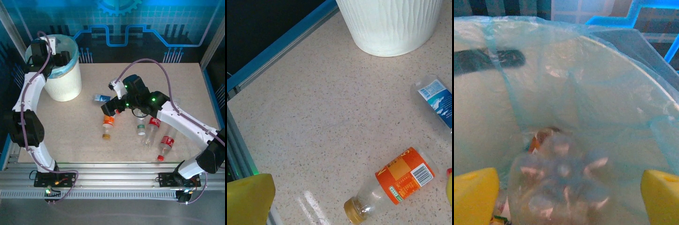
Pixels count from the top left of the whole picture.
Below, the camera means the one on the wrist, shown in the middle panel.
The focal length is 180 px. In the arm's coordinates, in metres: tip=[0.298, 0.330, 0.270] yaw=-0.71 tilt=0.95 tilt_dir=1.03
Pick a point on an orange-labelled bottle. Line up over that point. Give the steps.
Orange-labelled bottle: pixel (401, 180)
Spot straight below the gripper: (391, 199)
Gap right in the image ≈ 0.016 m
Gap up in the image ≈ 0.024 m
Image right, in the arm's axes = (cos(yaw), sin(yaw)) = (cos(-0.71), sin(-0.71)) = (0.758, -0.652)
Image up, in the arm's axes = (-sin(yaw), cos(yaw)) = (0.652, 0.758)
Move = gap right × image right + gap up × image up = 0.016 × (0.758, -0.652) + 0.024 × (0.652, 0.758) = (0.028, 0.008) m
Goal = tip + move = (0.298, 0.330) + (0.028, 0.008) = (0.326, 0.338) m
Length of the move = √(0.028² + 0.008²) = 0.029 m
Lined up already (within 0.02 m)? 0.029 ≥ 0.02, so no
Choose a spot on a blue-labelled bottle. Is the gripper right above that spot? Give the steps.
Blue-labelled bottle: pixel (448, 110)
Spot straight below the gripper: (391, 199)
Gap right in the image ≈ 0.103 m
Gap up in the image ≈ 0.130 m
Image right, in the arm's axes = (cos(yaw), sin(yaw)) = (cos(-0.71), sin(-0.71)) = (0.758, -0.652)
Image up, in the arm's axes = (-sin(yaw), cos(yaw)) = (0.652, 0.758)
Move = gap right × image right + gap up × image up = 0.103 × (0.758, -0.652) + 0.130 × (0.652, 0.758) = (0.163, 0.031) m
Goal = tip + move = (0.298, 0.330) + (0.163, 0.031) = (0.461, 0.361) m
Length of the move = √(0.163² + 0.031²) = 0.166 m
Lined up (within 0.02 m)? 0.166 ≥ 0.02, so no
